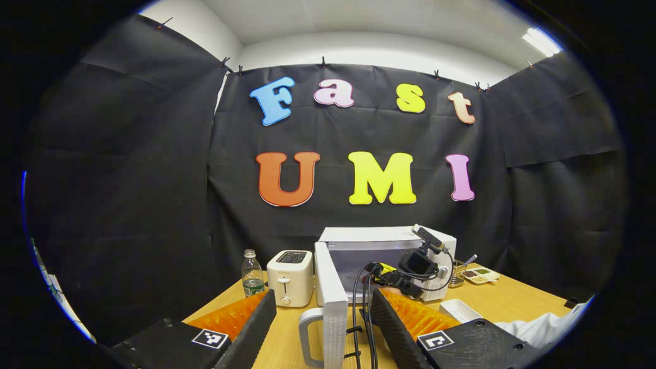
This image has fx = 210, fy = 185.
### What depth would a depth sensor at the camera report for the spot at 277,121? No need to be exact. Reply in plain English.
Measured from the camera, the spot at 277,121 is 98 cm away.

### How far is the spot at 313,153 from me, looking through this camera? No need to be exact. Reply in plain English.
The picture puts the spot at 313,153 at a depth of 96 cm.

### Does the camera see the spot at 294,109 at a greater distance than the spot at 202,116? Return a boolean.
true

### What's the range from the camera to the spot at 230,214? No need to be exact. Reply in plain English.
From the viewpoint of this photo, the spot at 230,214 is 87 cm away.

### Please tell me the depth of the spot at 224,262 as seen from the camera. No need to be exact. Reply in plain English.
From the viewpoint of this photo, the spot at 224,262 is 83 cm away.

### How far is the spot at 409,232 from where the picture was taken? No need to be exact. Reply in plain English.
The spot at 409,232 sits 61 cm from the camera.

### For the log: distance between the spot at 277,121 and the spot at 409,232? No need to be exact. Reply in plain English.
From the spot at 277,121 to the spot at 409,232 it is 85 cm.

